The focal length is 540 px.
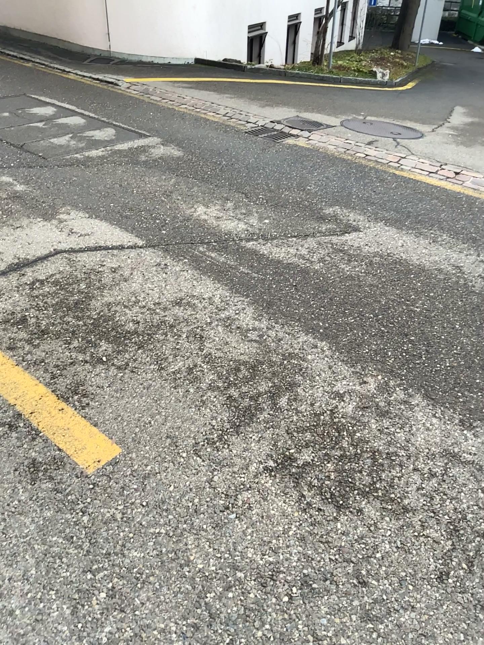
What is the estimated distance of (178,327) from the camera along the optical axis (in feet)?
8.91

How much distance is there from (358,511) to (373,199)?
3.13m

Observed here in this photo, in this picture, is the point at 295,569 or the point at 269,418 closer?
the point at 295,569

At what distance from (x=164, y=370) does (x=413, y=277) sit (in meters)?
1.76

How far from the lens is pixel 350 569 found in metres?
1.68

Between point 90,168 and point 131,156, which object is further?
point 131,156

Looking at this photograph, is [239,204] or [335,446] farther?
[239,204]

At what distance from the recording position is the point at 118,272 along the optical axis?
3146 mm

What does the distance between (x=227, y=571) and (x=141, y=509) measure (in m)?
0.36

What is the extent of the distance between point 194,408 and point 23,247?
69.7 inches

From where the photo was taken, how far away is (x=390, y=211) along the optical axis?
4230mm

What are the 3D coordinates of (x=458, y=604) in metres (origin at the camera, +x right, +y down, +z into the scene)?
(0.66, 0.88, 1.62)

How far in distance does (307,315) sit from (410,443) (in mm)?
958

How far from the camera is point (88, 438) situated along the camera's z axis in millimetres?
2061

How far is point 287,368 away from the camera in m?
2.51

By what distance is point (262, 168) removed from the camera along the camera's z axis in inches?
193

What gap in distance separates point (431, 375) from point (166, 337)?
1.28 m

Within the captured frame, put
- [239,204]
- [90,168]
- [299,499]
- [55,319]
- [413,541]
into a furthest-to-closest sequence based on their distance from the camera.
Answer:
[90,168]
[239,204]
[55,319]
[299,499]
[413,541]

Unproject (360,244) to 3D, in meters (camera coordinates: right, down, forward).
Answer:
(0.82, -0.49, 3.69)

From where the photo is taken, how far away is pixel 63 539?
5.59ft

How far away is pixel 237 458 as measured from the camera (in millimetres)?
2039

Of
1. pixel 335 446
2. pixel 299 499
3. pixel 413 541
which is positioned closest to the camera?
pixel 413 541

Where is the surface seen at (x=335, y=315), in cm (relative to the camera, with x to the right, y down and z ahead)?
(51, 0, 291)
